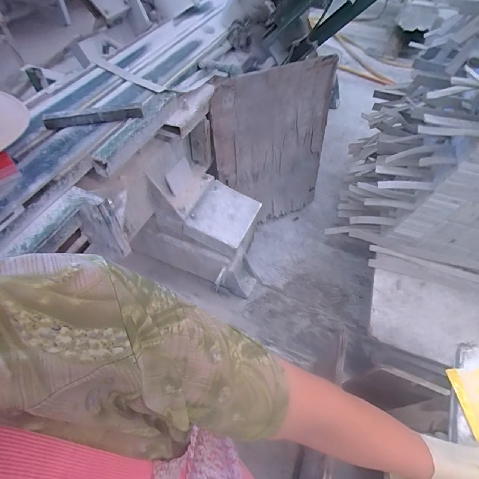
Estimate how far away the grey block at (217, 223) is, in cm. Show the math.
Opposite edges: (235, 190), (206, 246)
True size ≈ 24.8 cm
Size in the image = √((235 - 206)² + (246 - 190)²) = 63 px
Focal length ≈ 300 px
Depth = focal length · true size / size in the image = 300 · 24.8 / 63 = 118.1 cm
